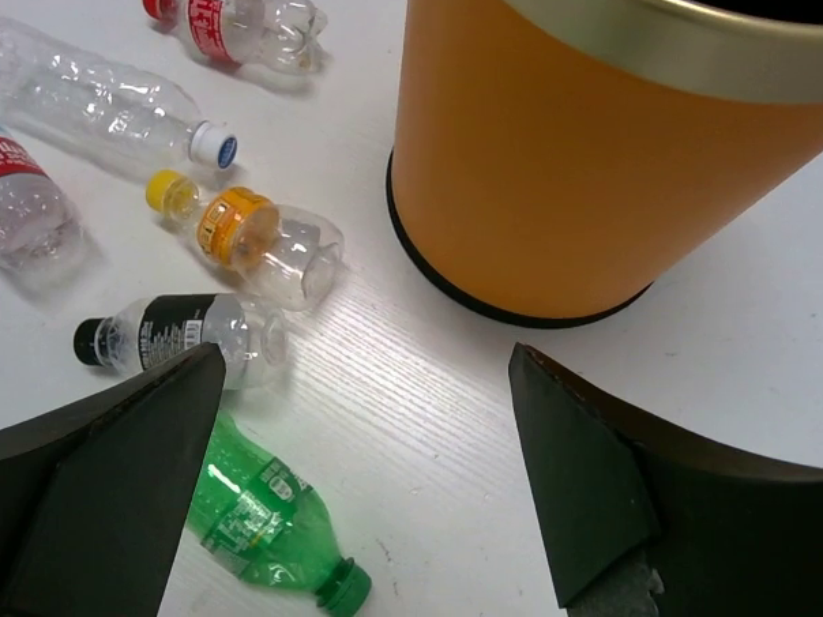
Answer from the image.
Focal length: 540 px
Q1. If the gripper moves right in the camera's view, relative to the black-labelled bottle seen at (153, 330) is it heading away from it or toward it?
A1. Away from it.

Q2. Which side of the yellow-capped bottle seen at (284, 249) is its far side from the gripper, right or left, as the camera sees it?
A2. Left.

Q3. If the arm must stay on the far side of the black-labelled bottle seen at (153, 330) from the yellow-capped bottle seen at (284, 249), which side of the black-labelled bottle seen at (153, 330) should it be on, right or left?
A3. Left.

